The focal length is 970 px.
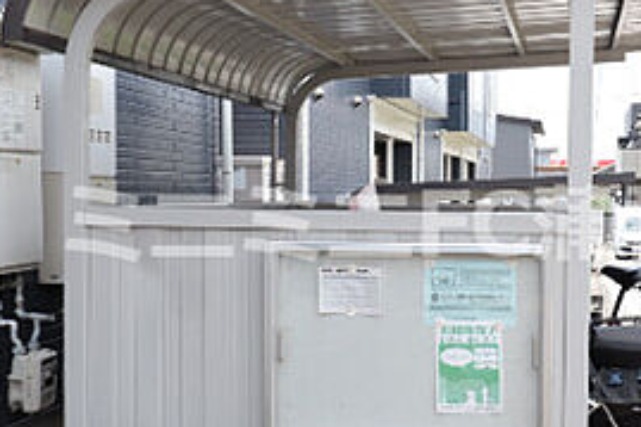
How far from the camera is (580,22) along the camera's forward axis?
3643 millimetres

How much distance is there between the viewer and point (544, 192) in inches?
338

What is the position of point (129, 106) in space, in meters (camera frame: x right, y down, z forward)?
(-1.25, -0.71, 6.64)

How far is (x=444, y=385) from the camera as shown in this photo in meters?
3.86

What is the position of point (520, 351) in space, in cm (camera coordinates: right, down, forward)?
(80, 55, 378)

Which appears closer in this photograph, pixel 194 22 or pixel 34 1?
pixel 34 1

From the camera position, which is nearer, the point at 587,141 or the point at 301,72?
the point at 587,141

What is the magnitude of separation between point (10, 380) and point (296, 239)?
1.74 meters

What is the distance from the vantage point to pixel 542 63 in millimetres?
6099

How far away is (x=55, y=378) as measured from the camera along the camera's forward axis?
5.10 metres

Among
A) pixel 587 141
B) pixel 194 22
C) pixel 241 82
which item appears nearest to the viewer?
pixel 587 141

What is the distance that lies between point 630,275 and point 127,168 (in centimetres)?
337

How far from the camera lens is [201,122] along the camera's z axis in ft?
25.7

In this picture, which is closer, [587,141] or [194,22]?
[587,141]

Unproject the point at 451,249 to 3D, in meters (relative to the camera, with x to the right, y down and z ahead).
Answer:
(0.52, 0.14, 3.78)

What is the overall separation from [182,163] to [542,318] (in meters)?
4.26

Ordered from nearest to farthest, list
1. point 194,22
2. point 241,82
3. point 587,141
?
1. point 587,141
2. point 194,22
3. point 241,82

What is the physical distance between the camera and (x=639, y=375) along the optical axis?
4.12 metres

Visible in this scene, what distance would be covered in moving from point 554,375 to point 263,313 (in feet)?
3.98

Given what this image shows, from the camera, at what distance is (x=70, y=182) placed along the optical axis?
425cm

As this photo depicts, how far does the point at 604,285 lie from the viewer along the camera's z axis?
8.63 metres

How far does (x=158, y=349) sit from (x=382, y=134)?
1039 centimetres

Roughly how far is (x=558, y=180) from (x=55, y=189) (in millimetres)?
3979
